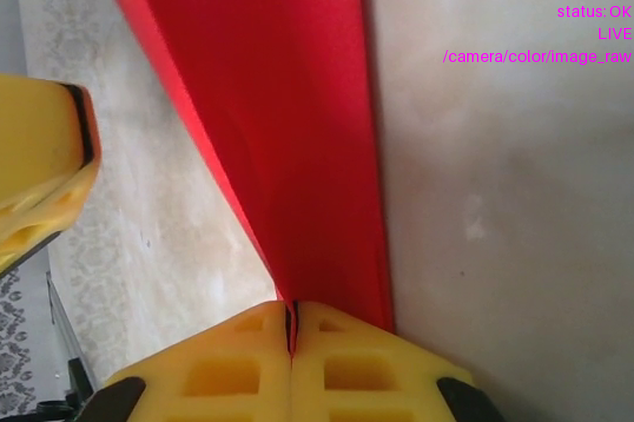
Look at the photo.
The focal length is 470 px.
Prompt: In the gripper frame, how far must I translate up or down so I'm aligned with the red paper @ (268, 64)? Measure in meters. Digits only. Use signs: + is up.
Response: 0.048

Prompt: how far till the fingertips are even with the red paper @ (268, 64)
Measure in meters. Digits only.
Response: 0.020

